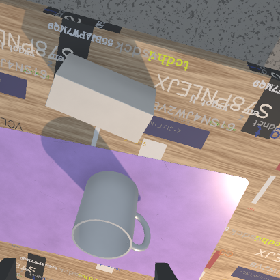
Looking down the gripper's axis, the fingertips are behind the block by 282 mm.
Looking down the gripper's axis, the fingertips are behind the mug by 333 mm.
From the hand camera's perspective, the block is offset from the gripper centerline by 13 mm up.
